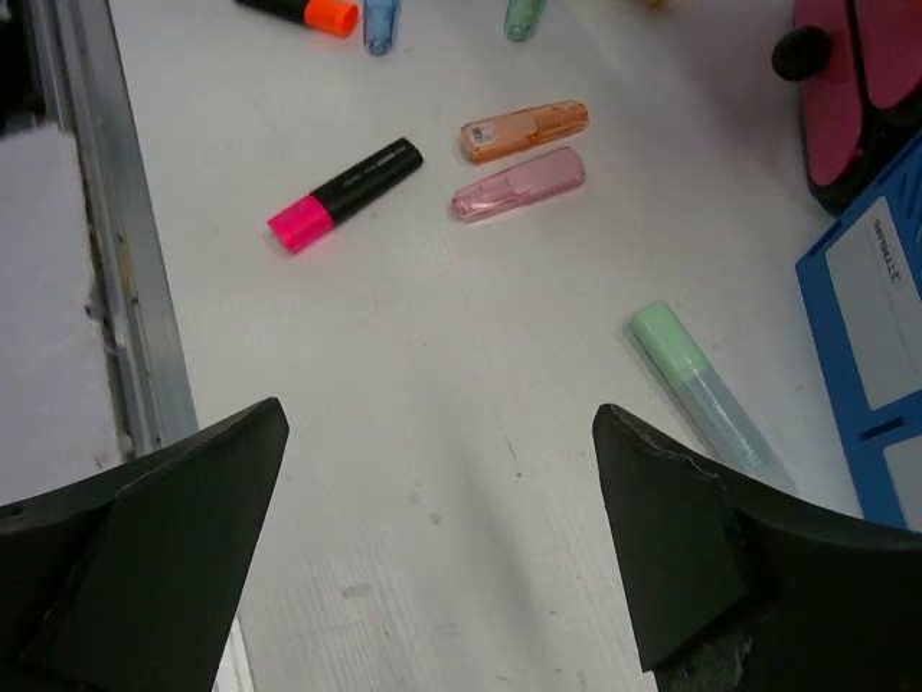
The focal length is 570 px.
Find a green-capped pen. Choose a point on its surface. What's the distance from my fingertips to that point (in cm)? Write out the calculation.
Where the fingertips would meet: pixel (437, 417), depth: about 14.9 cm
Green-capped pen: pixel (705, 395), depth: about 28.7 cm
Ahead = object depth - fingertip depth = 28.7 - 14.9 = 13.8 cm
Right of the fingertips: about 13.1 cm
Down from the fingertips: about 0.4 cm
Total distance = sqrt(ahead^2 + right^2 + down^2) = sqrt(13.8^2 + 13.1^2 + 0.4^2) = 19.0 cm
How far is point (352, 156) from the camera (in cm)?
37.5
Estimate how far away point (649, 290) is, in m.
0.326
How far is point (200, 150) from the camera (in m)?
0.385
